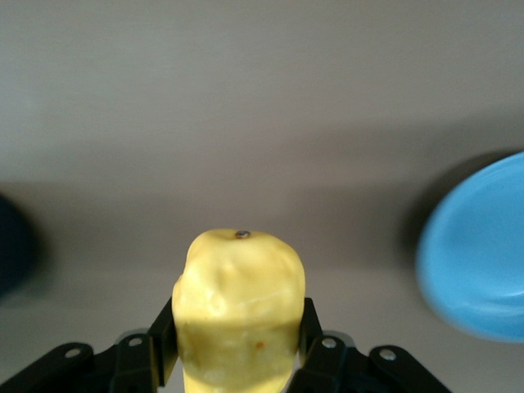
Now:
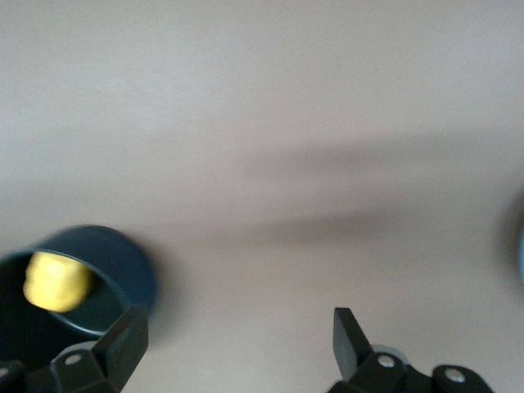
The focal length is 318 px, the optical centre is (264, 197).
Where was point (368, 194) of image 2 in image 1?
[254, 183]
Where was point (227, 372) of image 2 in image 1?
hidden
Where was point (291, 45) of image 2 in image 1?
[160, 16]
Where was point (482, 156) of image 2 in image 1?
[381, 146]
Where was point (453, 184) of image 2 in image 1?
[349, 177]
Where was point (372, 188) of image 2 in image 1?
[259, 177]
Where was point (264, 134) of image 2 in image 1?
[142, 114]
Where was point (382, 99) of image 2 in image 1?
[263, 78]
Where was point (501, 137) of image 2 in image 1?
[402, 125]
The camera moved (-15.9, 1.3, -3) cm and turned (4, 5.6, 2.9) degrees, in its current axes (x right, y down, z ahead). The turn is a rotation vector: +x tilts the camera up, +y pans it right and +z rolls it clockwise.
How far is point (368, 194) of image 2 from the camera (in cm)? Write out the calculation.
Match in image 1: (254, 183)
Lens distortion: small
Without the rotation = (254, 183) rotated by (-4, -5.6, -2.9) degrees = (223, 207)
Shift in x = 223 − 368 = -145 px
Pixels from centre = 223 − 264 = -41 px
Depth = (focal length × move right − pixels from centre × move ahead) ÷ shift = (318 × (-15.9) − (-41) × (-3)) ÷ (-145) = (-5056.2 − 123) ÷ (-145) = -5179.2 ÷ (-145) = 35.7 cm
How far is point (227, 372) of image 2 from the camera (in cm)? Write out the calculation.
Match in image 1: hidden, so can't triangulate
Estimated depth ≈ 42.2 cm
